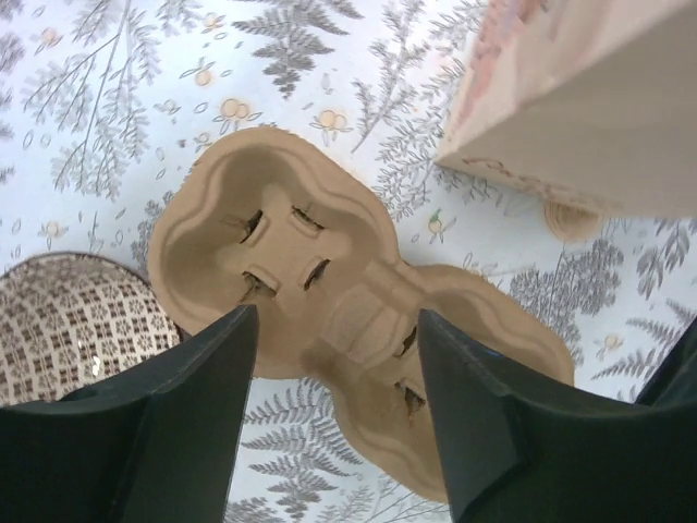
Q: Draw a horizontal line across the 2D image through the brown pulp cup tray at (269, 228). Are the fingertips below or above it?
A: below
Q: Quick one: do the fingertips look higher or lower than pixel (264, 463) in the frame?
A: higher
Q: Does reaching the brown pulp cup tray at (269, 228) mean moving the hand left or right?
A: left
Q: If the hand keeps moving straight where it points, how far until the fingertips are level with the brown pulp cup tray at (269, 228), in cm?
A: 8.5cm
